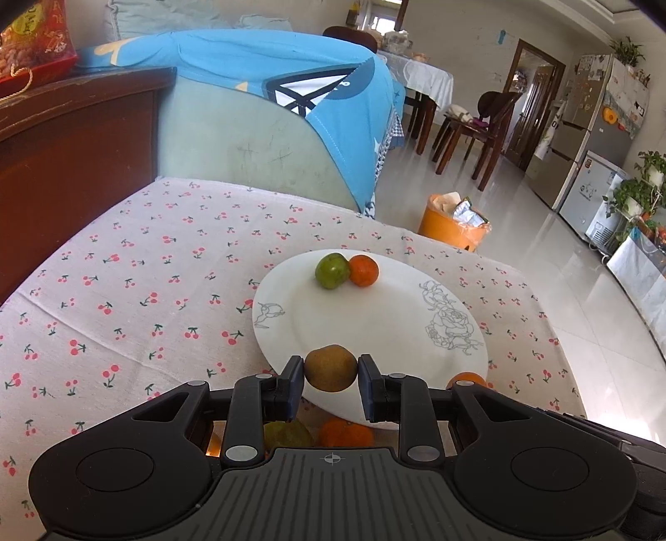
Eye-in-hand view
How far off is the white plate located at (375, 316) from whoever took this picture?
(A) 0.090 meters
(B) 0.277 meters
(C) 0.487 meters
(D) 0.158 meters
B
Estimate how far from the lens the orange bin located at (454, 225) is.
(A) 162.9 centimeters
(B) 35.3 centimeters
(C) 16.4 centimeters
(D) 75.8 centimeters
D
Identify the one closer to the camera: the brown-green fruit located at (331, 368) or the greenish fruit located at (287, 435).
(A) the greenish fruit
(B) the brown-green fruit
B
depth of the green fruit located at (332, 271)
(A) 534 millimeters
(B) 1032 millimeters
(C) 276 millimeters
C
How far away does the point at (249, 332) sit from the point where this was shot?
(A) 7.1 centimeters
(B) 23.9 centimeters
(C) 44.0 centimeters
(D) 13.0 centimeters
B
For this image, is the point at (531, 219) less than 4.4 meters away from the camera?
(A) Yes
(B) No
A
